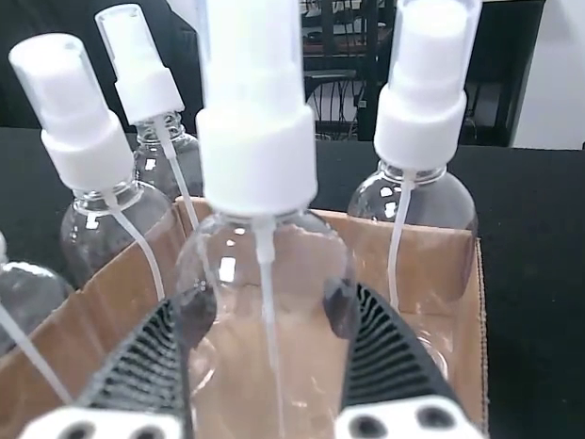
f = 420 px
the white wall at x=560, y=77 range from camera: 142.8 centimeters
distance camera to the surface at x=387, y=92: 12.7 centimeters
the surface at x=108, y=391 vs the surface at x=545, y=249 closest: the surface at x=108, y=391
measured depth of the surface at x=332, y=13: 108.2 centimeters
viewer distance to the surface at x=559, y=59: 139.8 centimeters
